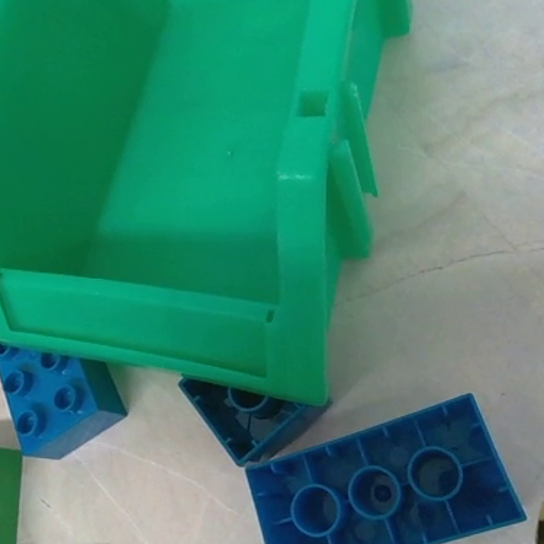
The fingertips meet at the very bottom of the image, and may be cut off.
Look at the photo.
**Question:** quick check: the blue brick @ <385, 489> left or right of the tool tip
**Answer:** right

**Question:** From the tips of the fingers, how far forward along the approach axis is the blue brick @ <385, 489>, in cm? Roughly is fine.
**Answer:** 4 cm

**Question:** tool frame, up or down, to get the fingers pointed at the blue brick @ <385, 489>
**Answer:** down

